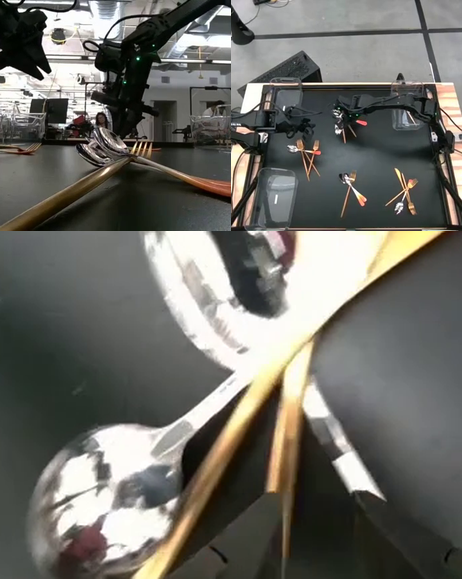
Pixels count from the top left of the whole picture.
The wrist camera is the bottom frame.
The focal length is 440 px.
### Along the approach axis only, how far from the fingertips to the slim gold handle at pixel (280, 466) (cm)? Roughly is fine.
2 cm

